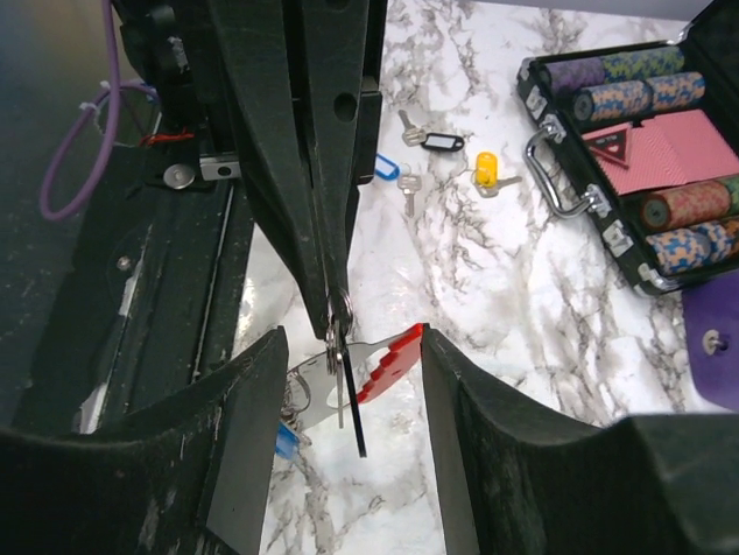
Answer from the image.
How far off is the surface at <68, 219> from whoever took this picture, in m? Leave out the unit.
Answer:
0.42
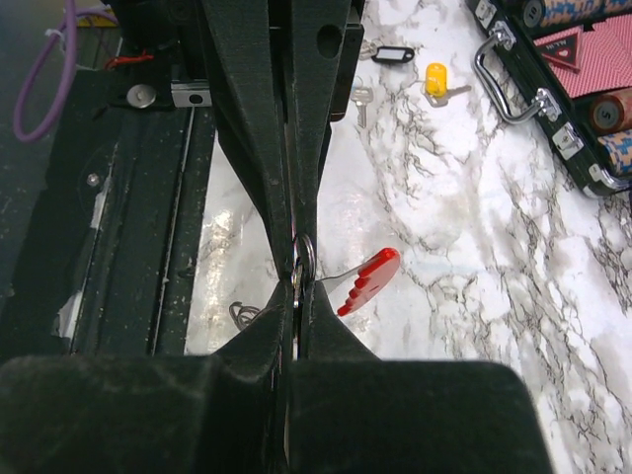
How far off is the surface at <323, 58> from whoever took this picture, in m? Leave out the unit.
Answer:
0.12
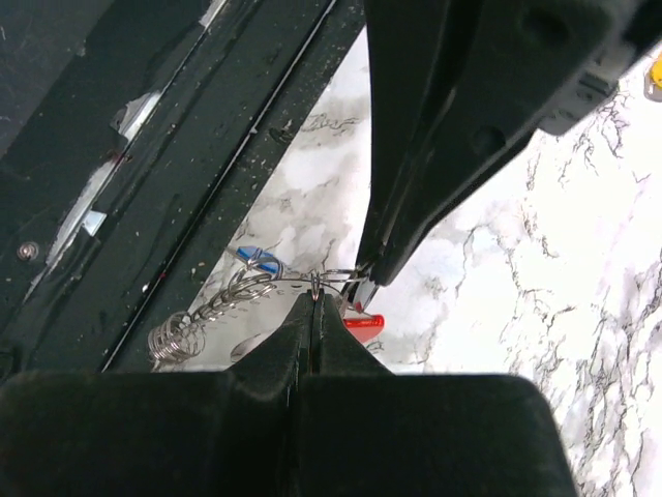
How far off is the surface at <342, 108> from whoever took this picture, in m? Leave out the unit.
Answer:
0.30
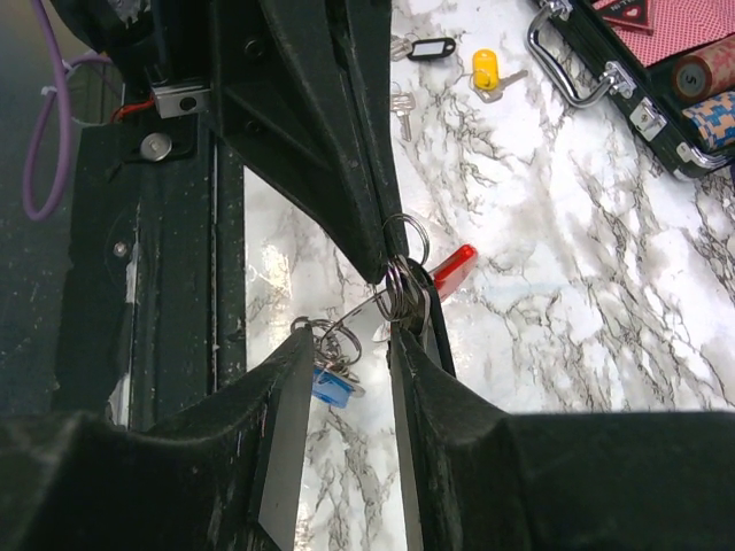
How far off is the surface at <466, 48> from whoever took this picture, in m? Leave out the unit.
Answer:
0.43
